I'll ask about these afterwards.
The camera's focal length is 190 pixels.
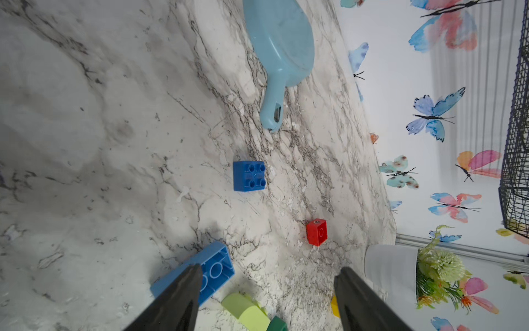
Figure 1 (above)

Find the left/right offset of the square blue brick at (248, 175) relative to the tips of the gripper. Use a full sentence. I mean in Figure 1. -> I need to move sideways to line up with the square blue brick at (248, 175), and the move is 0.020 metres left.
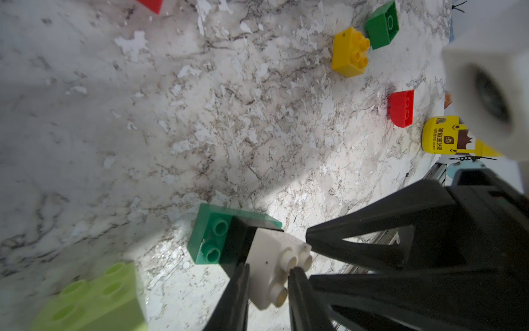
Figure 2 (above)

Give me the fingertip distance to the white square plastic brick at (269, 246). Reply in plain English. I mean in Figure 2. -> Straight-line range from the fingertips to the white square plastic brick at (269, 246): 0.014 metres.
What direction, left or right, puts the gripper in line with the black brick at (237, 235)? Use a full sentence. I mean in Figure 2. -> Relative to my fingers, the black brick at (237, 235) is on my left.
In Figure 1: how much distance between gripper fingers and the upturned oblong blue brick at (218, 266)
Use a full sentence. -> The separation between the fingertips and the upturned oblong blue brick at (218, 266) measures 0.093 metres.
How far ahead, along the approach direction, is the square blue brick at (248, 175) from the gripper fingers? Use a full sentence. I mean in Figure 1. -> Ignoring sideways offset, the square blue brick at (248, 175) is ahead of the fingertips along the gripper's pointing direction by 0.116 metres.
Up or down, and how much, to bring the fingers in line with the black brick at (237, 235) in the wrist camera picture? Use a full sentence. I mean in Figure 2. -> The vertical component of the black brick at (237, 235)'s offset from the gripper axis, in the wrist image, is 0.003 metres up.
